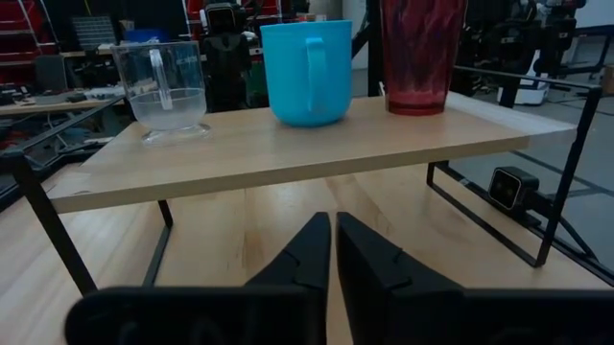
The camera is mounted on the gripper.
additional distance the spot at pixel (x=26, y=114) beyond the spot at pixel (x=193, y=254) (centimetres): 145.8
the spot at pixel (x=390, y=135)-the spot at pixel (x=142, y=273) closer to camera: spot at pixel (x=390, y=135)
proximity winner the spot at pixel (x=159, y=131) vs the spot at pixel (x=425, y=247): spot at pixel (x=159, y=131)
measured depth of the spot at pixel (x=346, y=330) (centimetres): 27.4
